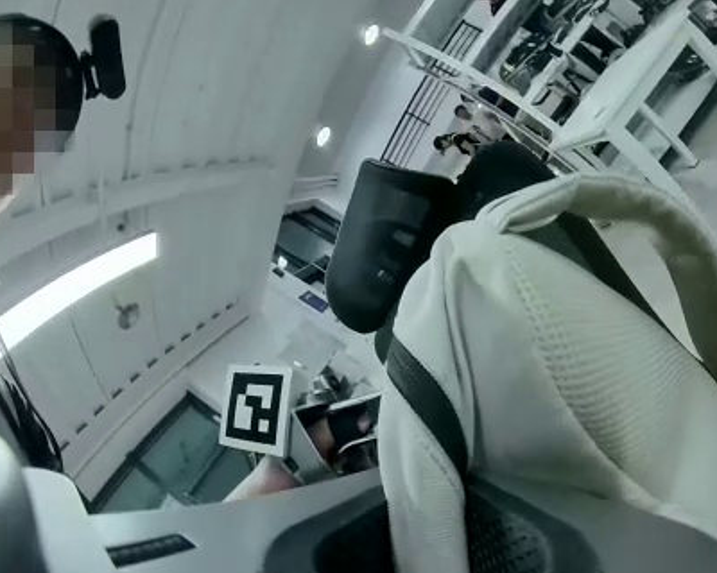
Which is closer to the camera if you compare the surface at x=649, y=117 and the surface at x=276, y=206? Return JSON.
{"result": "surface at x=649, y=117"}
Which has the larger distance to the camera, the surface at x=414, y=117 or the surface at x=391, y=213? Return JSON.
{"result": "surface at x=414, y=117"}
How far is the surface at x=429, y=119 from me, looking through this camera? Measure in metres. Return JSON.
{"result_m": 6.64}
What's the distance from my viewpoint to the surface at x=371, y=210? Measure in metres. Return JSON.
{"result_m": 0.47}
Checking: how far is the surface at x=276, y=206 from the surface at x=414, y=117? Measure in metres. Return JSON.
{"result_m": 5.62}
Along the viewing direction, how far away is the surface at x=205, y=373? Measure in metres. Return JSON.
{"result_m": 2.97}
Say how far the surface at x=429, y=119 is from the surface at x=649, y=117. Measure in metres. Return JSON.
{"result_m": 6.74}
